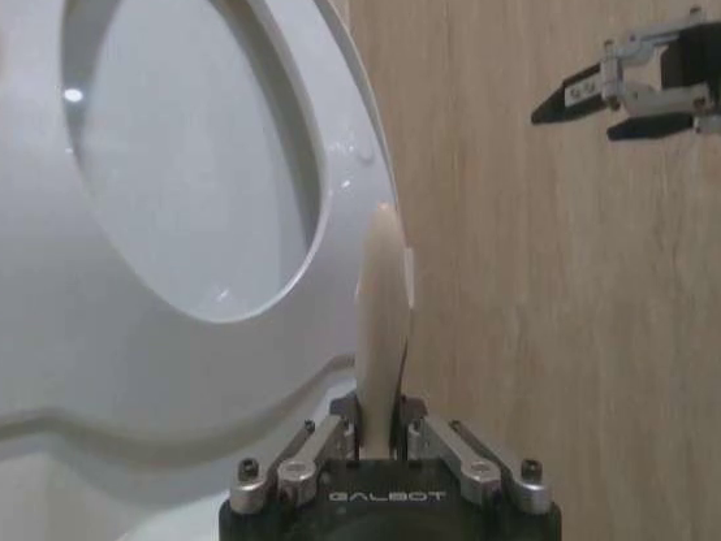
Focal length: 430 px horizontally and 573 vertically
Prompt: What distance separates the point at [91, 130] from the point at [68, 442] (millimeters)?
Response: 172 mm

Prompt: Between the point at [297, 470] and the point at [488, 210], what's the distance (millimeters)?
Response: 677 mm

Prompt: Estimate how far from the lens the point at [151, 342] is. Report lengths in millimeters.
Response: 270 mm

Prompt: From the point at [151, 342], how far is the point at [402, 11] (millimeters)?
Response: 791 mm

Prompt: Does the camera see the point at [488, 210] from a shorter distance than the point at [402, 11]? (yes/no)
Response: Yes

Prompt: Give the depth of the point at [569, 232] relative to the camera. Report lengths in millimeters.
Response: 639 mm

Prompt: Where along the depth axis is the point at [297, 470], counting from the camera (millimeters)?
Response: 124 mm

